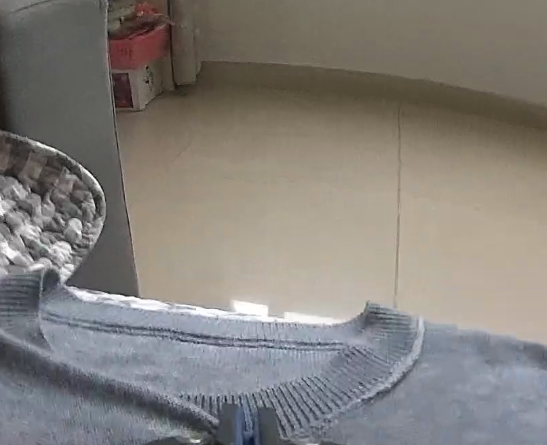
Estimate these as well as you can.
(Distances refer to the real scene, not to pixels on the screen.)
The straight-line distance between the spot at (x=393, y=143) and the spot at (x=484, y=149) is 0.31 meters.
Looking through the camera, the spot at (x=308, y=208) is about 1.17 meters away.
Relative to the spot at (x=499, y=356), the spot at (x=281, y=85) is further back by 1.73 meters.
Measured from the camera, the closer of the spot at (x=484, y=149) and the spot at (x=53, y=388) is the spot at (x=53, y=388).
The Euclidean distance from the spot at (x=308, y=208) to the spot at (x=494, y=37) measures 1.10 meters.
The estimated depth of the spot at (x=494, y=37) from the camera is 1.65 meters.
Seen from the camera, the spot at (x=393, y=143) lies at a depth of 1.50 meters.
